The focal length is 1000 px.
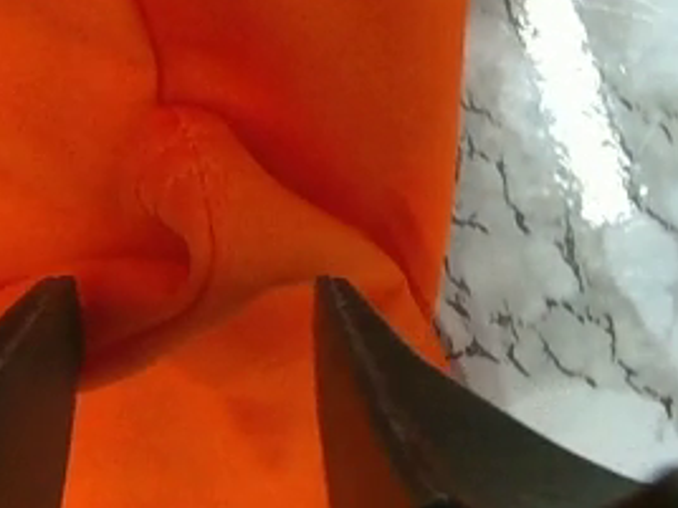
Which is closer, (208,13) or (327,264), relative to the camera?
(208,13)

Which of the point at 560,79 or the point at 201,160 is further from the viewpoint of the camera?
the point at 560,79

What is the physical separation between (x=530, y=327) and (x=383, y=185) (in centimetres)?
5.6

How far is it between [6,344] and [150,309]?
0.043 m

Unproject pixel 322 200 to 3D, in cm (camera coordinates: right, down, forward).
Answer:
(-0.3, -0.9, 16.1)

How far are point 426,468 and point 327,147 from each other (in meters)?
0.081

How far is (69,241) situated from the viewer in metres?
0.164

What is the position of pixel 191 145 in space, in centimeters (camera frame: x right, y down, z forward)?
(-2.2, -1.6, 14.6)

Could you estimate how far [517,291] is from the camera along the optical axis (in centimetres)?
19.7

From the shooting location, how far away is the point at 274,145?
15.4cm

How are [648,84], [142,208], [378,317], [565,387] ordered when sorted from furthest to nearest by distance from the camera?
[565,387] → [648,84] → [142,208] → [378,317]

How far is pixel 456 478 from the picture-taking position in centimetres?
7.8

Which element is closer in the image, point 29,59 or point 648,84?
point 29,59

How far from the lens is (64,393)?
5.13 inches

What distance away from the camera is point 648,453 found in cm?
21.5

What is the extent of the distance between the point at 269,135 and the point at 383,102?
1.8 cm

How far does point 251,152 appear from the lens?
0.155 metres

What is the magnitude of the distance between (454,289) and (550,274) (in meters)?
0.018

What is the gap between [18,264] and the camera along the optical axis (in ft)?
0.548

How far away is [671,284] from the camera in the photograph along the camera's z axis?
19.5 cm

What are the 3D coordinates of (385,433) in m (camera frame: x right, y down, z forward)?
(0.004, 0.016, 0.090)

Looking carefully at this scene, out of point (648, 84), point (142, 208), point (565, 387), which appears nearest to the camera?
point (142, 208)

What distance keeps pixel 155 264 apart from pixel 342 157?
3.5cm
